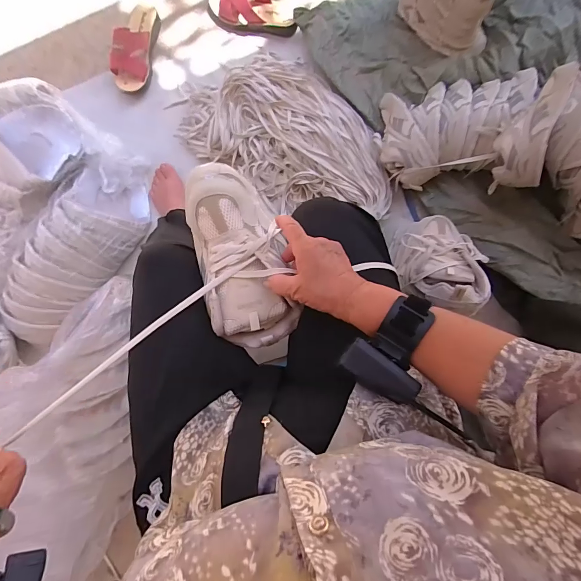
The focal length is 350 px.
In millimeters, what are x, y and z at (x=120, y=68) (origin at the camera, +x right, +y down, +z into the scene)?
(-412, -540, 857)

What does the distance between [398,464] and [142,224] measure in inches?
30.23

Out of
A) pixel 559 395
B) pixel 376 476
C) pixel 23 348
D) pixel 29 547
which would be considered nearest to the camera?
pixel 376 476

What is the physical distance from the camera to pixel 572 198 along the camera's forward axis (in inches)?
27.48

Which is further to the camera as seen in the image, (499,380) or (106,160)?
(106,160)

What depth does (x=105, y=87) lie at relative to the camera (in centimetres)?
86.1

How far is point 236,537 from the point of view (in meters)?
0.195

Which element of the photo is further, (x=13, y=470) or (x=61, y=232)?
(x=61, y=232)

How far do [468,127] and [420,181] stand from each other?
132 millimetres

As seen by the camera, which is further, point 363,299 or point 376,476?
point 363,299

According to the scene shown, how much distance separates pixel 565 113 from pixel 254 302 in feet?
2.101

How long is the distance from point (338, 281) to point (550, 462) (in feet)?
0.681

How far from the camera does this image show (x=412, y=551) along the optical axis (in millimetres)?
171

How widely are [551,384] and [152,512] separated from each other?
372 millimetres

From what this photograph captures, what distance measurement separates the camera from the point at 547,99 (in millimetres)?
640

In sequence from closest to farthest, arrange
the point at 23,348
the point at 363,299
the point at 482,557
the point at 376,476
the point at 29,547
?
the point at 482,557 → the point at 376,476 → the point at 363,299 → the point at 29,547 → the point at 23,348

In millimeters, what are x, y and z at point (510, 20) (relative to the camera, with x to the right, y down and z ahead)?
(522, -640, 838)

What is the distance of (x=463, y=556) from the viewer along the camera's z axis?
6.53 inches

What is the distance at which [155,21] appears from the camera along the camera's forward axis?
0.873 metres

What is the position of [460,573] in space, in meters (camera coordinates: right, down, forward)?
(0.077, 0.129, 0.161)

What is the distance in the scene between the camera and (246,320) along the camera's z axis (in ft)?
1.367

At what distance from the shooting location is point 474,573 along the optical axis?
0.159 meters

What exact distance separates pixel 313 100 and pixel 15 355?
0.834m
